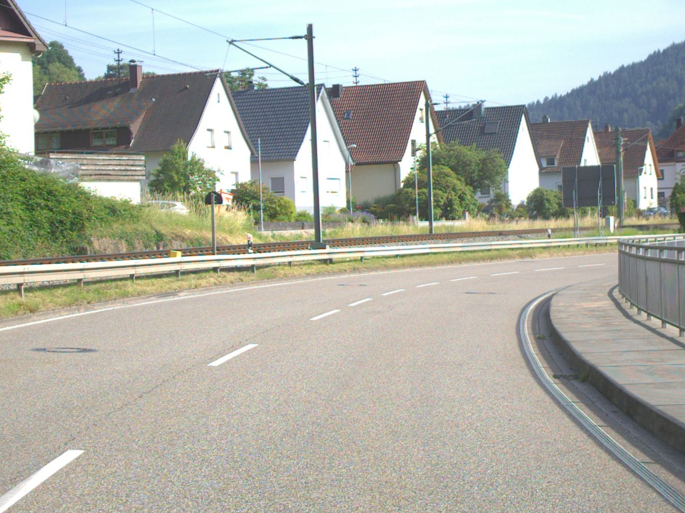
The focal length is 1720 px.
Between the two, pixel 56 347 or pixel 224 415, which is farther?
pixel 56 347

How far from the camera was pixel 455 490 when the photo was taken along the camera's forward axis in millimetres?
10417

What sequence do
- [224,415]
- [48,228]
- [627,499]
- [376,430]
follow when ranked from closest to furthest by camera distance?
[627,499] → [376,430] → [224,415] → [48,228]

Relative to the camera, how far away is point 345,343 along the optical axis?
2402 cm

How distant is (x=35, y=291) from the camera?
29.9 m

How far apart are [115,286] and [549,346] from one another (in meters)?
12.6

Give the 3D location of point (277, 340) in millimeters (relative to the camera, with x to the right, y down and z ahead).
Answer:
(-919, 1170, 24080)

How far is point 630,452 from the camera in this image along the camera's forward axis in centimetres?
1238

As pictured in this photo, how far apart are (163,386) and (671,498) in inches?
296

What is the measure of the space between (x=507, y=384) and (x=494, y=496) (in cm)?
783

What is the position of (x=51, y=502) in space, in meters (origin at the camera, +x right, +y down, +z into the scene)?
(-1.63, 1.38, 9.61)

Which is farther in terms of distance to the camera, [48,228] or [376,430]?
[48,228]

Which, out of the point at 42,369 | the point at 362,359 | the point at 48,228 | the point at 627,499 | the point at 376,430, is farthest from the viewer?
the point at 48,228

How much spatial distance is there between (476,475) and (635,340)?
11.4 meters

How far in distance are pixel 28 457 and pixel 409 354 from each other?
10.9 meters

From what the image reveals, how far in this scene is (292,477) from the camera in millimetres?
10842

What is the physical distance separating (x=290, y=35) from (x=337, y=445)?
157 ft

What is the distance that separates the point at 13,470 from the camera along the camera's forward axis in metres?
10.9

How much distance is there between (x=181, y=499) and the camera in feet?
32.5

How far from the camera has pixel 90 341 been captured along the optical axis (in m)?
22.9

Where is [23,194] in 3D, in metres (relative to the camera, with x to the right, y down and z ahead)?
(-9.79, -1.89, 52.66)

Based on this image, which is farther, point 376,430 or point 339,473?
point 376,430

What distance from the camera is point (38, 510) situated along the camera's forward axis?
9338 mm
